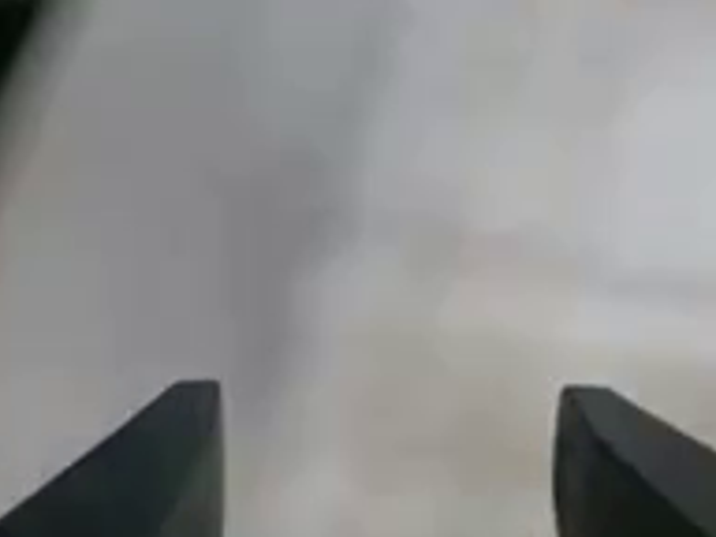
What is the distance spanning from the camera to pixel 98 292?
202mm

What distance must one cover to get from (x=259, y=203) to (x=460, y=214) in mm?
37

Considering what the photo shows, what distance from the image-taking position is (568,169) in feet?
0.757

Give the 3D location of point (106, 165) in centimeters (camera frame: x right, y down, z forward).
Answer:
(-4.6, -1.9, 21.7)

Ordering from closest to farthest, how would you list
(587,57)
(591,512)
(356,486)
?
(591,512)
(356,486)
(587,57)

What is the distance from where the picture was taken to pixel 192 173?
0.218 metres

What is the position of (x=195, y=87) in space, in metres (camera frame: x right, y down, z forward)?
(-0.031, -0.035, 0.230)

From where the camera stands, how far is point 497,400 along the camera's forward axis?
20.1 cm

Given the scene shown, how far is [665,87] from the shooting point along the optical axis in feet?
0.807

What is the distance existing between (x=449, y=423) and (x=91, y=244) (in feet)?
0.223

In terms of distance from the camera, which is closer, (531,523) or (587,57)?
(531,523)

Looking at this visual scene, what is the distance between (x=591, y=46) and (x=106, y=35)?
9.8cm

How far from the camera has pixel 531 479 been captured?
0.637 feet

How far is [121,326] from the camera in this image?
0.199 meters

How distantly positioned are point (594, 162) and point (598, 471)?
14.4 centimetres

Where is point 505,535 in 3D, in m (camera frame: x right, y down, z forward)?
(0.022, 0.041, 0.188)

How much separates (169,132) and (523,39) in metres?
0.077

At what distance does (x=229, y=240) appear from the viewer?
0.692 ft

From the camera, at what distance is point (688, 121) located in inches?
9.50

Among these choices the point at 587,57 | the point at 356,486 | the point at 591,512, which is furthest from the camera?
the point at 587,57

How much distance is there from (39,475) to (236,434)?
31 millimetres

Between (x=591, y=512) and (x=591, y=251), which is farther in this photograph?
(x=591, y=251)
